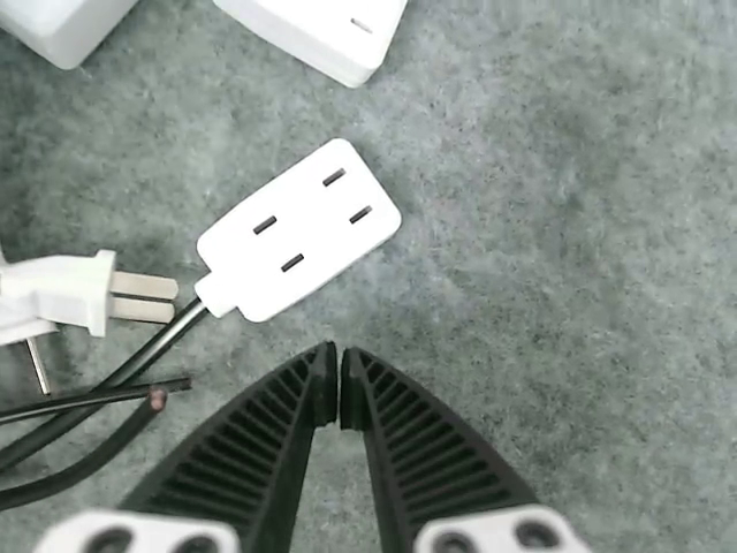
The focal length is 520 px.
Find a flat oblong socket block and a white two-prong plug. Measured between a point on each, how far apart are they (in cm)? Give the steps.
Flat oblong socket block: pixel (299, 232), depth ≈ 14.0 cm
White two-prong plug: pixel (71, 296), depth ≈ 12.8 cm
Gap in the image plane ≈ 5.6 cm
Depth gap = 14.0 - 12.8 = 1.2 cm
Distance = √(gap in the image plane² + depth gap²) = √(5.6² + 1.2²) = 5.7 cm
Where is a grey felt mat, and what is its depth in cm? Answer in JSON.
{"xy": [553, 232], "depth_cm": 16.8}
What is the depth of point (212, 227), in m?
0.139
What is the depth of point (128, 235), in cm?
15.0
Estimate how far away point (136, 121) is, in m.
0.152
